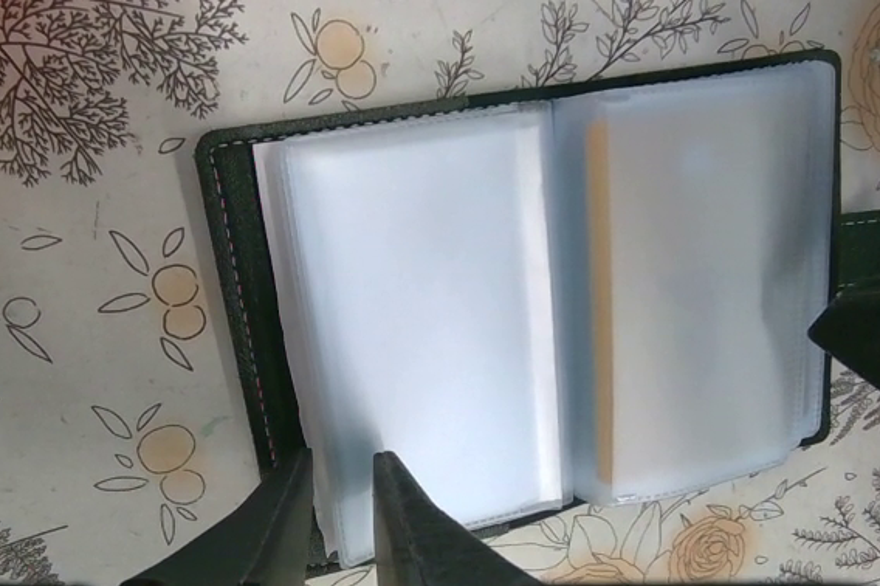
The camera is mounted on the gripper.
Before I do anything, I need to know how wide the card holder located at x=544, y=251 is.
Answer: I'd put it at 10.0cm.
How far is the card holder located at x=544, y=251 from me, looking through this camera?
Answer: The depth is 15.3cm.
